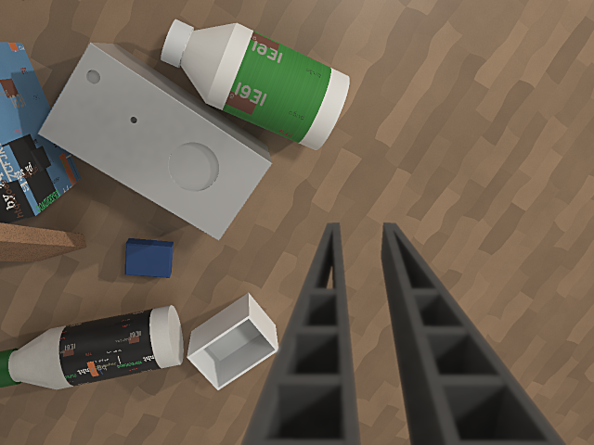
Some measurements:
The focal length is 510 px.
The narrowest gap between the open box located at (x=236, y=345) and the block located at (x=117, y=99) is 8.1 cm.
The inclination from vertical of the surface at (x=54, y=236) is 0 degrees.
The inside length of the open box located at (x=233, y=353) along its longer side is 6.0 cm.
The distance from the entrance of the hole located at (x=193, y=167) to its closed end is 0.3 cm.
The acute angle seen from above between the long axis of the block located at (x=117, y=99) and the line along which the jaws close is 36 degrees.
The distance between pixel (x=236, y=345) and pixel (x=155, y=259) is 11.5 cm.
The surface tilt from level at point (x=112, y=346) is 31 degrees.
